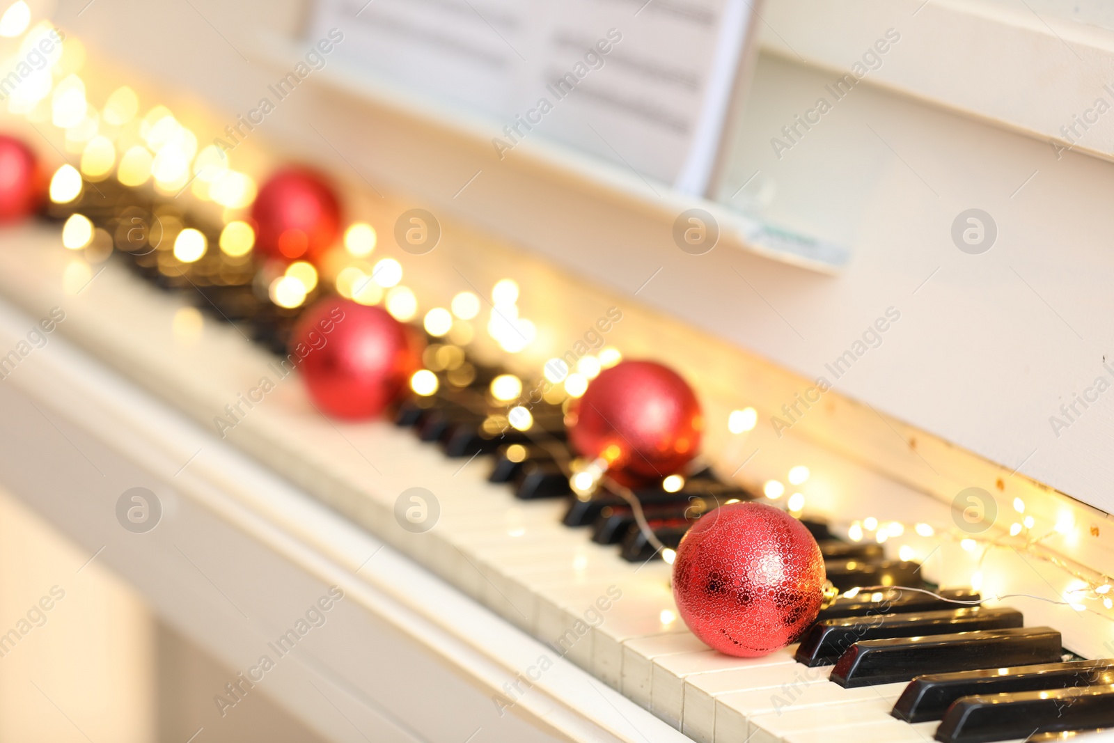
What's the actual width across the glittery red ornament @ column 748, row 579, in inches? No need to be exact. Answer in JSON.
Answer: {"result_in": 2}
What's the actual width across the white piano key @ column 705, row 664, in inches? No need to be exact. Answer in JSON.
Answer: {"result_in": 1}
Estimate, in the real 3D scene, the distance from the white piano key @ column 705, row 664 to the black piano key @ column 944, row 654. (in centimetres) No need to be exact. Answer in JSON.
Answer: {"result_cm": 8}
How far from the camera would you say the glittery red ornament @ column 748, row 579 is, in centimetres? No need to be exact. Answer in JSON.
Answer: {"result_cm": 61}
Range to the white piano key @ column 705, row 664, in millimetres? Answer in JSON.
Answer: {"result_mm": 623}
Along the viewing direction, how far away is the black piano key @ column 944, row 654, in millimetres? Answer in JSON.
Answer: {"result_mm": 614}
